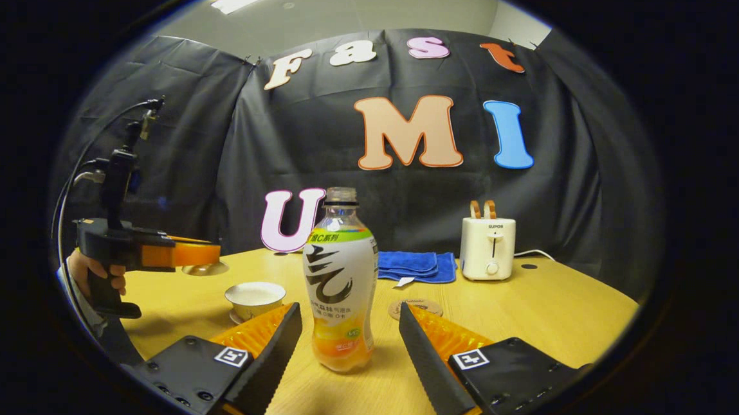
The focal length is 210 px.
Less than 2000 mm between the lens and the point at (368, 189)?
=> yes
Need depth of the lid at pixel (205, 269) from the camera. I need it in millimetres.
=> 186 mm
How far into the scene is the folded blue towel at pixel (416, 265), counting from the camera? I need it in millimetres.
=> 538 mm
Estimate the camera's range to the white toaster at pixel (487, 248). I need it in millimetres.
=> 411 mm
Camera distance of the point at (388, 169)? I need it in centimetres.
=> 73.4 cm
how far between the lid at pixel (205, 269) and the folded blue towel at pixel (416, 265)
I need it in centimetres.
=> 49.6 cm
